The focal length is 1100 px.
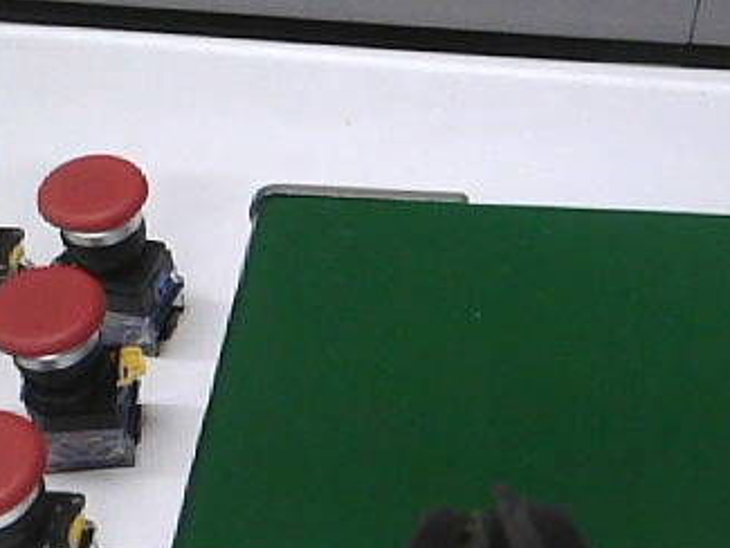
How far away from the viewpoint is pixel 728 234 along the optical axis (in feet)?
1.276

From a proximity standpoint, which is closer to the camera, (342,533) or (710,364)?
(342,533)

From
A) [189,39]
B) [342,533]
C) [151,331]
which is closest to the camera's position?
[342,533]

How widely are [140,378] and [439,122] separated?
19.7cm

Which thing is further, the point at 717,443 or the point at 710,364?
the point at 710,364

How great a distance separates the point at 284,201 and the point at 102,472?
4.72 inches

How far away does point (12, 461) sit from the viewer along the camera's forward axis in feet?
1.082

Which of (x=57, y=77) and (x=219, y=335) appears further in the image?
(x=57, y=77)

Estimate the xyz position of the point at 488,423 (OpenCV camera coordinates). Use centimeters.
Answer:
(3.8, 4.6, 33.9)

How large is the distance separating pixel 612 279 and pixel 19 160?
297 mm

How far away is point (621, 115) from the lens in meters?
0.544

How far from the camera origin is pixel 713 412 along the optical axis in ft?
1.102

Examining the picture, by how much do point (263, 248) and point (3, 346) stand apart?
0.090 metres

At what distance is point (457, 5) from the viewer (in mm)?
569

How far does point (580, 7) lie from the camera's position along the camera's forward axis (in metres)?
0.558

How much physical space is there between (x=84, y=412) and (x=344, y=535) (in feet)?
0.402

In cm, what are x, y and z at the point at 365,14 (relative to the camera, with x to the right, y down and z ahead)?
(0.1, -13.4, 58.4)

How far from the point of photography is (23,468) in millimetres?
329

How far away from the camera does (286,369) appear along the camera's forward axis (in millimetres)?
357

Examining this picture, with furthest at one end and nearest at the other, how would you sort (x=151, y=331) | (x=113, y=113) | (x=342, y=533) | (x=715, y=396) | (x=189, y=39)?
1. (x=189, y=39)
2. (x=113, y=113)
3. (x=151, y=331)
4. (x=715, y=396)
5. (x=342, y=533)

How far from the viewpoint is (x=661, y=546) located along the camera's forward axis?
0.999 ft

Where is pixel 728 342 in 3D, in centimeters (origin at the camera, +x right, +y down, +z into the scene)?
(12.1, 2.3, 35.6)

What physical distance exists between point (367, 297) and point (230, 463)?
0.077 meters
